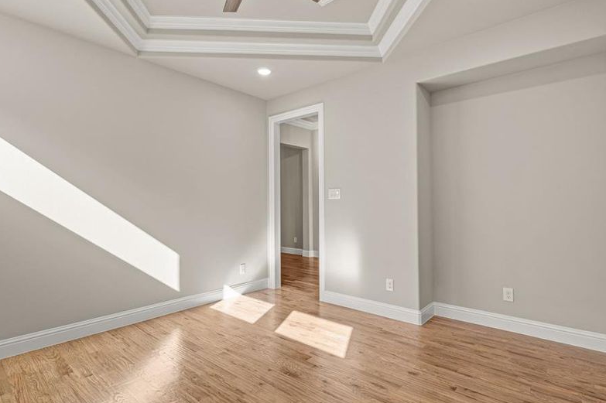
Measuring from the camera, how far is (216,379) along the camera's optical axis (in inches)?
85.0

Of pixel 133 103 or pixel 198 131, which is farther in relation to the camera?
pixel 198 131

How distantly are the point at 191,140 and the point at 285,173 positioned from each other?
4.31 metres

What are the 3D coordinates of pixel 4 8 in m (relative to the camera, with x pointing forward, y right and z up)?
(2.42, -2.27, 1.46)

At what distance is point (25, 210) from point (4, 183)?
9.6 inches

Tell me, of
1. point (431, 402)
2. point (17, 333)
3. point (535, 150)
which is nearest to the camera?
point (431, 402)

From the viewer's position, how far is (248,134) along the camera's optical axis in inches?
174

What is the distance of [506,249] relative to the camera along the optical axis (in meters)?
3.10

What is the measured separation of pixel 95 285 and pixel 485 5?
3979 millimetres

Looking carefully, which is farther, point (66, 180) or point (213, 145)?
point (213, 145)

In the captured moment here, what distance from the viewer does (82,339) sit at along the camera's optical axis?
2775mm

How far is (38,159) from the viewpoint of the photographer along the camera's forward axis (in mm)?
2609

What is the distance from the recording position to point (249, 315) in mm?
3447

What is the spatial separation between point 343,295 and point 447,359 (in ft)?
4.81

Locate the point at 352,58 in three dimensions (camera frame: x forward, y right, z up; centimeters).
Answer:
(342, 51, 148)

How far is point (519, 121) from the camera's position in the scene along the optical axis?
3.03 meters

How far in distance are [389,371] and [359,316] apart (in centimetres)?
116

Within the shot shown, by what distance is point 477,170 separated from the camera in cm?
328

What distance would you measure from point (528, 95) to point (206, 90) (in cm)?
332

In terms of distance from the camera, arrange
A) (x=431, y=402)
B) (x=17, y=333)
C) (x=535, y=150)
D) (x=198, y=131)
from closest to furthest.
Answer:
(x=431, y=402) < (x=17, y=333) < (x=535, y=150) < (x=198, y=131)

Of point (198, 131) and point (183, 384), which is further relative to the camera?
point (198, 131)

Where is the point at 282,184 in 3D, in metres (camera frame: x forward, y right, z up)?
(8.04, -0.53, 0.42)

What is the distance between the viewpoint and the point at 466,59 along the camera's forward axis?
2.97 metres
